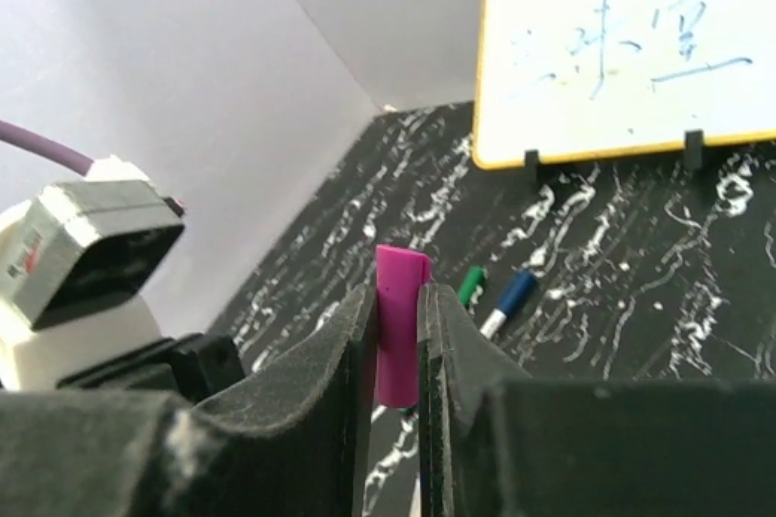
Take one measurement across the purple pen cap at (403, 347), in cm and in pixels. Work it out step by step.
Physical size ≈ 4.0 cm
Endpoints: (403, 249), (403, 407)
Size in pixels = 407 - 249 = 158 px
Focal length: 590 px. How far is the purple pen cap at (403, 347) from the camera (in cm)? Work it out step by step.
Depth = focal length · physical size / size in pixels = 590 · 4.0 / 158 = 14.9 cm
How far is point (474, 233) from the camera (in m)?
0.573
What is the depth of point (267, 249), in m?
0.794
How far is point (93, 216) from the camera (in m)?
0.165
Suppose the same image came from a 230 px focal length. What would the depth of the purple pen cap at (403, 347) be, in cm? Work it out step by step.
Depth = focal length · physical size / size in pixels = 230 · 4.0 / 158 = 5.8 cm
